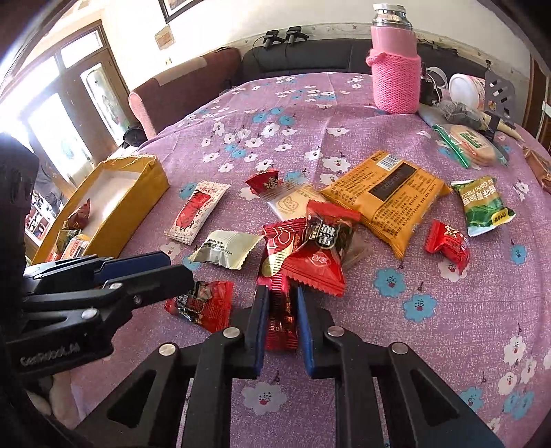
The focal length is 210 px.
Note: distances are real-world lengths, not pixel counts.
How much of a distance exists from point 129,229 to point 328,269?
0.22 metres

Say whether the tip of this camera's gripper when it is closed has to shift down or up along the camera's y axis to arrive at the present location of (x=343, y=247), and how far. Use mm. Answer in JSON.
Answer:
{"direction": "up", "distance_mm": 30}

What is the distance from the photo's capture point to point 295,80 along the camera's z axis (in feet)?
1.47

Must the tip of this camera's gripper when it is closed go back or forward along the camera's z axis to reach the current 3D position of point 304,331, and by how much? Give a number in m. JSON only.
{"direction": "back", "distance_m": 0.046}

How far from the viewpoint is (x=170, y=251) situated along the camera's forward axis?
177 mm

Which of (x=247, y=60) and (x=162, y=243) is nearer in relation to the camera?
(x=162, y=243)

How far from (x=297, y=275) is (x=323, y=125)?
217mm

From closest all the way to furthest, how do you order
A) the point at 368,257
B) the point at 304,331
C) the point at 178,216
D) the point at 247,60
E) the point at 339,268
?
1. the point at 304,331
2. the point at 339,268
3. the point at 368,257
4. the point at 178,216
5. the point at 247,60

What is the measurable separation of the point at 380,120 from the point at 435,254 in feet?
0.64

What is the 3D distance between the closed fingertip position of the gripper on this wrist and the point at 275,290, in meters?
0.01

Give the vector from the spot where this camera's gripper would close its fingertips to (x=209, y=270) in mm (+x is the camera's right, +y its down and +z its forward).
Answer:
(-57, -11, 28)

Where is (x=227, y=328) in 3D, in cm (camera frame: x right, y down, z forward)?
(-2.2, 3.7, 7.9)

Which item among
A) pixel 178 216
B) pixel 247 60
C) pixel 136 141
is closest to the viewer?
pixel 178 216

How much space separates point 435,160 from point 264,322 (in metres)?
0.22

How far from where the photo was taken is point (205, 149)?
285mm

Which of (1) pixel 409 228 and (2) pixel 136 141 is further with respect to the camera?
(2) pixel 136 141

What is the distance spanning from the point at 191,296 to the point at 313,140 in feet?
0.68

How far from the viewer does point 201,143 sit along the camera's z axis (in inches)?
11.70

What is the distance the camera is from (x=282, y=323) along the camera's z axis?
4.34 inches

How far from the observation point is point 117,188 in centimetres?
27.7

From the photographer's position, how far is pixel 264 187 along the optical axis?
178 millimetres

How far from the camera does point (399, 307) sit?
11.2cm

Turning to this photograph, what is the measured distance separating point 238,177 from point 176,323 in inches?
6.15

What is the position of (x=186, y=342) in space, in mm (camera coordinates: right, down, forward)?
(-66, 73, 125)

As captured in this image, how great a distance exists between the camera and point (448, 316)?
0.322 feet

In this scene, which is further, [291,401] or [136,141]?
[136,141]

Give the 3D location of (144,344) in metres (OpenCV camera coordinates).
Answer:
(-0.108, 0.085, 0.126)
